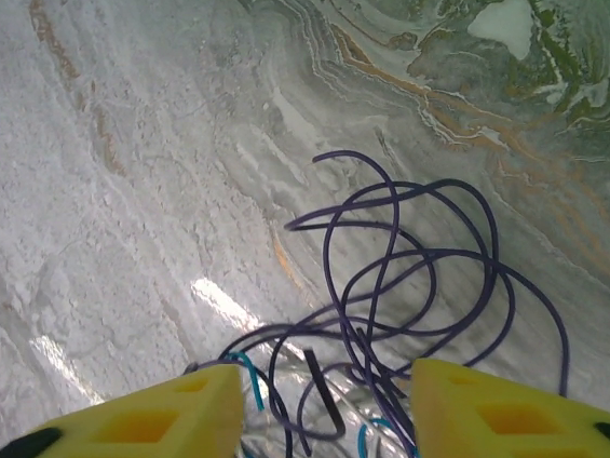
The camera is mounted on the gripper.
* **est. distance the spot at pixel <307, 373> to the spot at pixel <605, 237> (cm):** 11.1
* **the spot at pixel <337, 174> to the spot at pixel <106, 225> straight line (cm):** 11.0
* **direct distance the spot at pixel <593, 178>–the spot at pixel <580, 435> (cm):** 9.6
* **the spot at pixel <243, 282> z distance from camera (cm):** 16.9
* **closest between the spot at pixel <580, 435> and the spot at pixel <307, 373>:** spot at pixel <580, 435>
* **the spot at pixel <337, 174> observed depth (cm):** 15.6
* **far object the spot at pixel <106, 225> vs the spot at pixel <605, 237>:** spot at pixel <106, 225>
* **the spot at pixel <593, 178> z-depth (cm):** 12.7
